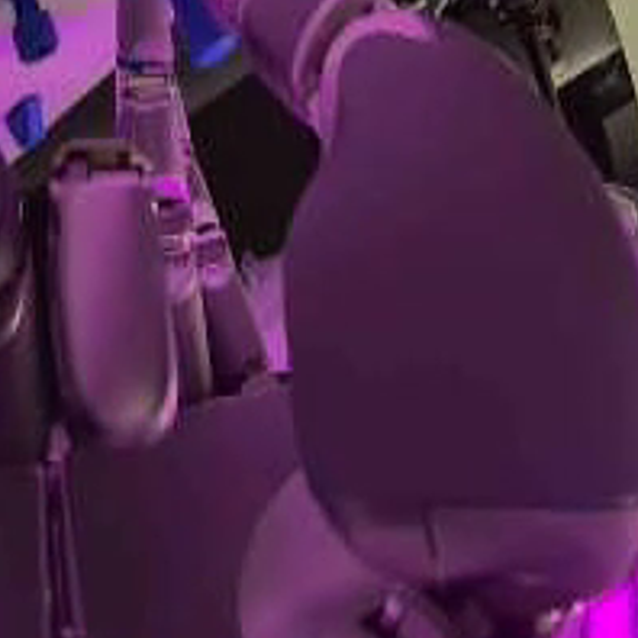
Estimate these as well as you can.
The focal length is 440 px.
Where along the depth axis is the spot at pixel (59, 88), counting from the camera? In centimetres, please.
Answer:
roughly 19.5 centimetres
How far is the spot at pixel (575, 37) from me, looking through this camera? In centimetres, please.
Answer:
roughly 126.2 centimetres
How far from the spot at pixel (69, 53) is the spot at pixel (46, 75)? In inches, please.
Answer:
roughly 0.6 inches
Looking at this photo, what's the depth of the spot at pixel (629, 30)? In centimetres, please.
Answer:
roughly 209.6 centimetres
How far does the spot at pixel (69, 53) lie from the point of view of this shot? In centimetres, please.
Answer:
roughly 16.1 centimetres
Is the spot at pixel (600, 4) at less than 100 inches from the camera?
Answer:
yes
